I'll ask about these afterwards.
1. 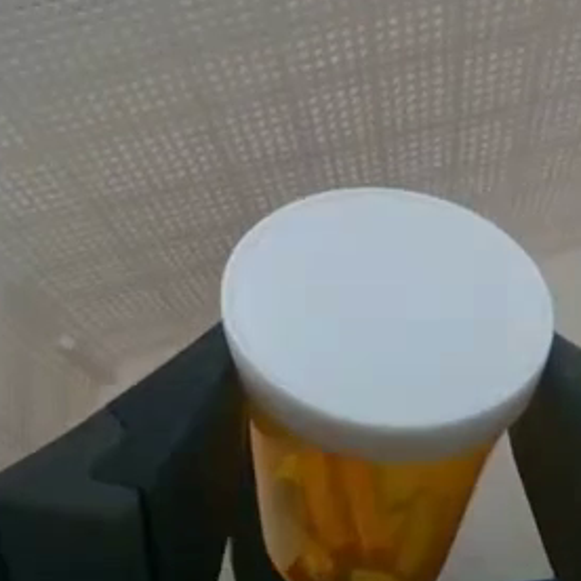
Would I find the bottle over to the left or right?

right

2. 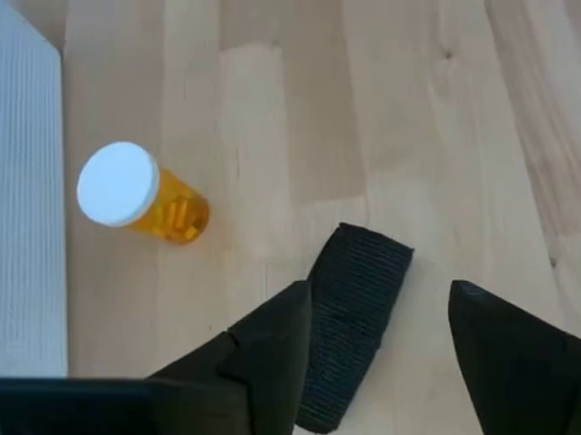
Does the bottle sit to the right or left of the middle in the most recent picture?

left

